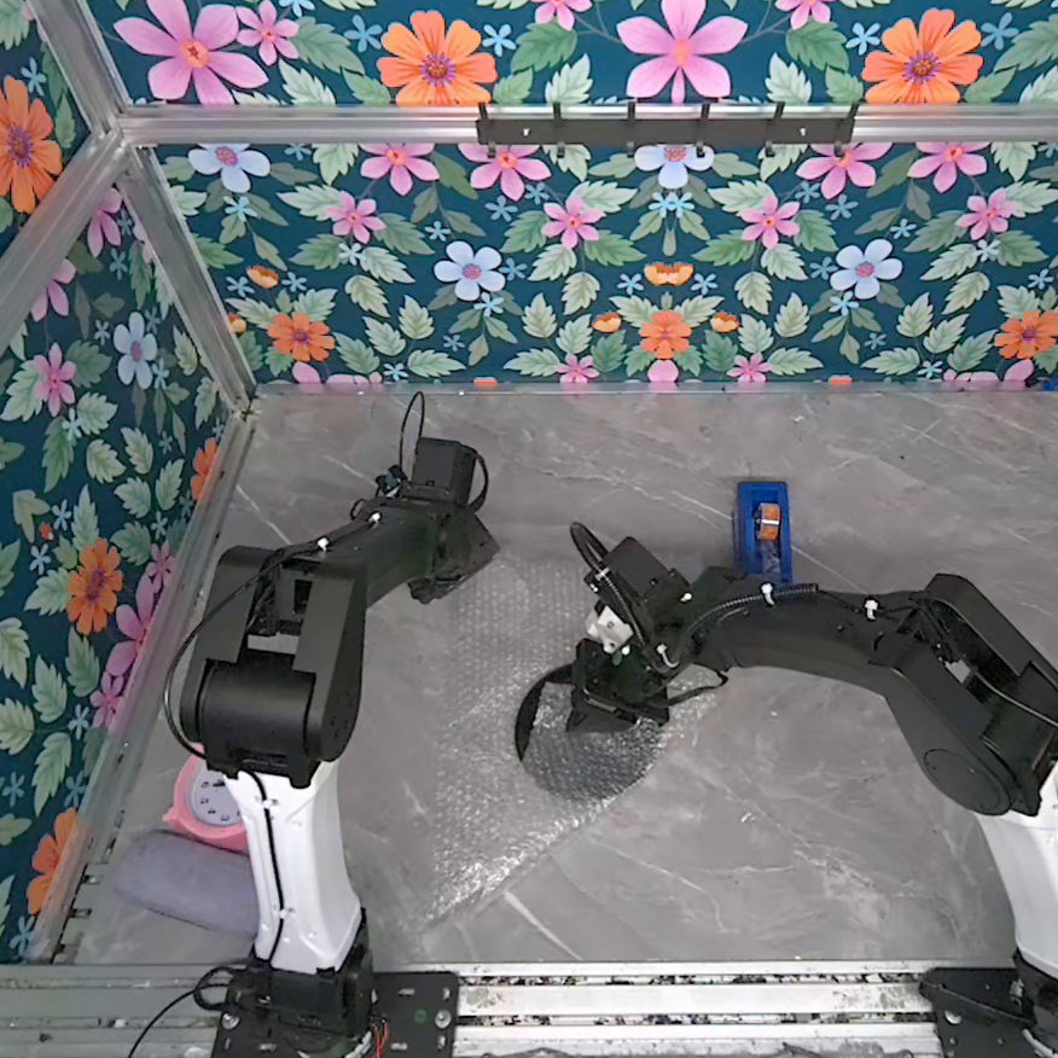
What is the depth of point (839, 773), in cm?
88.9
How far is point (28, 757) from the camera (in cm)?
84.2
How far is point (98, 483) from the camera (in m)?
0.963
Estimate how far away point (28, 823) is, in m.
0.847
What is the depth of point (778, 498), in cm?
104.1
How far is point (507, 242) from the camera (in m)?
1.088
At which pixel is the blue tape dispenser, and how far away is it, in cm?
(763, 506), 101.6 cm
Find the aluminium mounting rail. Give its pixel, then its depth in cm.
(646, 1018), 76.2 cm
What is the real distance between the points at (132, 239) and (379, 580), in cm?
63.6
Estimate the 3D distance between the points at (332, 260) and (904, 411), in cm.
78.1
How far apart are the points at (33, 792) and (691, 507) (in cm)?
75.0
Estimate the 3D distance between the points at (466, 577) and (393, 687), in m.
0.143
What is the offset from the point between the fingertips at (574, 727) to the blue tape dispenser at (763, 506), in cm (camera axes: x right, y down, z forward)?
21.3, -22.5, 9.8
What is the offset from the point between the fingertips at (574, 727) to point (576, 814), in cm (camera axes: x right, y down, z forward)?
0.6, 6.0, -7.8
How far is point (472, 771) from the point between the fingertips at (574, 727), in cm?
11.0
